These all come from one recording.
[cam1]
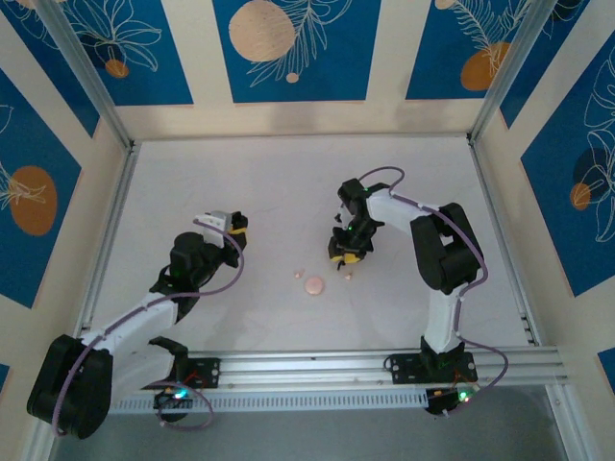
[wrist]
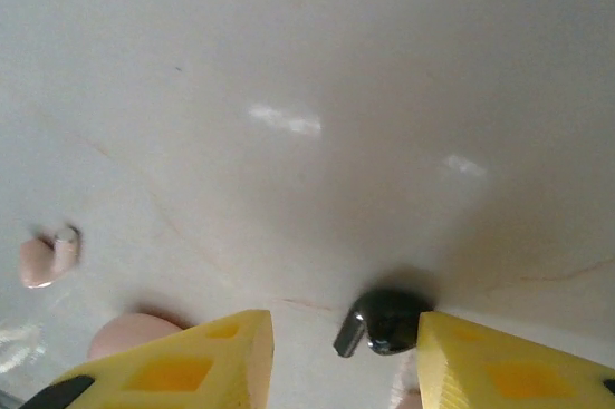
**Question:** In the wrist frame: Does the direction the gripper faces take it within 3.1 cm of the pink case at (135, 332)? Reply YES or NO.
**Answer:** NO

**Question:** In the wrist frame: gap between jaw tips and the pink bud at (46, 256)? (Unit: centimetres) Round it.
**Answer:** 11 cm

